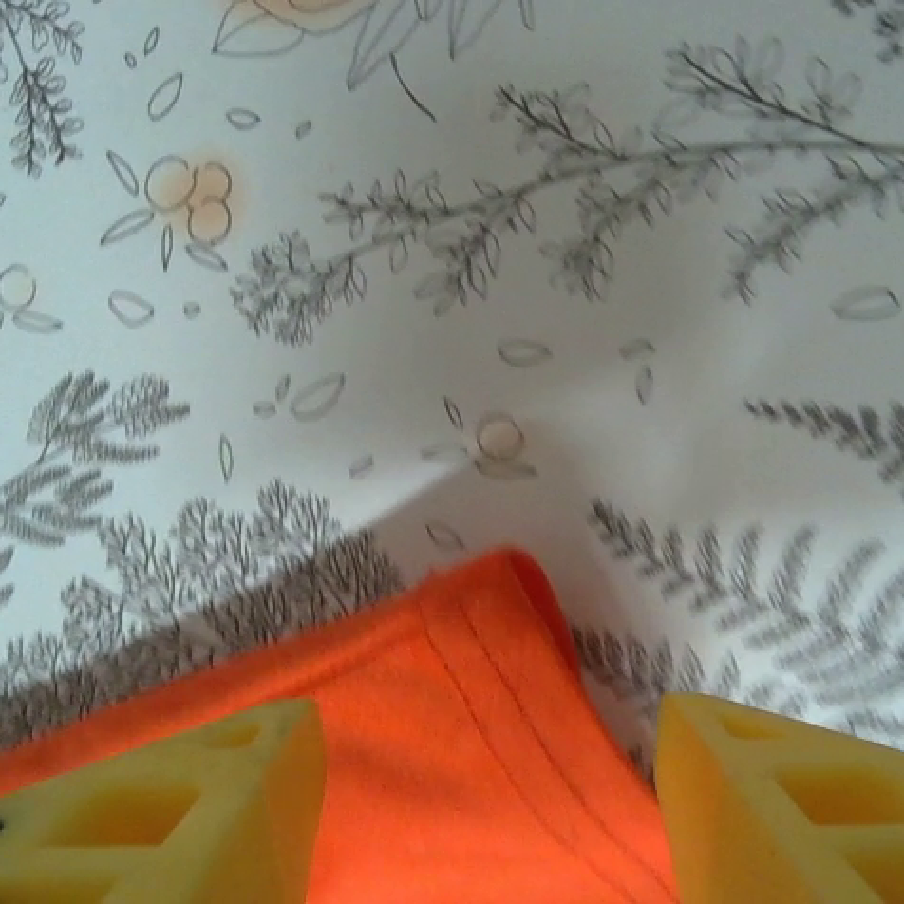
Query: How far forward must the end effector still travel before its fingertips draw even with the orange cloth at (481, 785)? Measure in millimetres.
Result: 18 millimetres
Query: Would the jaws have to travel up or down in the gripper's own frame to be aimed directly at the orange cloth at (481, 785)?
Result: down
